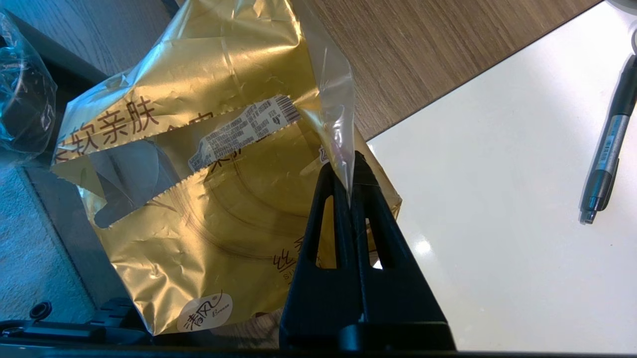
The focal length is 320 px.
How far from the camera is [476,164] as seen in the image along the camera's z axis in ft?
0.84

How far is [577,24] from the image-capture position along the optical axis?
26.6 centimetres

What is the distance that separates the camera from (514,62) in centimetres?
26.3

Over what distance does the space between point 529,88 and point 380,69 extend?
123 mm

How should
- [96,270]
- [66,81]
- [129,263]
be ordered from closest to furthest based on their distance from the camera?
1. [129,263]
2. [66,81]
3. [96,270]

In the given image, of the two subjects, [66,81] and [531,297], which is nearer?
[531,297]

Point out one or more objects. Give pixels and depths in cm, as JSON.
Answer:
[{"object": "pen", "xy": [604, 164], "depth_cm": 25.4}, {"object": "shiny gold wrapper", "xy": [209, 198], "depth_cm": 13.9}]

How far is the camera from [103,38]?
0.68 meters

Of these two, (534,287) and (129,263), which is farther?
(534,287)

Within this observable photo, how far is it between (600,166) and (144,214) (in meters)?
0.32

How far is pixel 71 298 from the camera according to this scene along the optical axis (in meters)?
0.63

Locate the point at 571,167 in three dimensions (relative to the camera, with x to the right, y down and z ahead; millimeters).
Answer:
(202, -11, 257)

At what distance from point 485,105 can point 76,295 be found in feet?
2.55

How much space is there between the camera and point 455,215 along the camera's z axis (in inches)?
9.97

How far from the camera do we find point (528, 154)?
257 mm

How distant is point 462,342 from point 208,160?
23.6cm

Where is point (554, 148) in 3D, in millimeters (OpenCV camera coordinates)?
(189, -27, 258)

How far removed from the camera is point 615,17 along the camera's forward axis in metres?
0.27
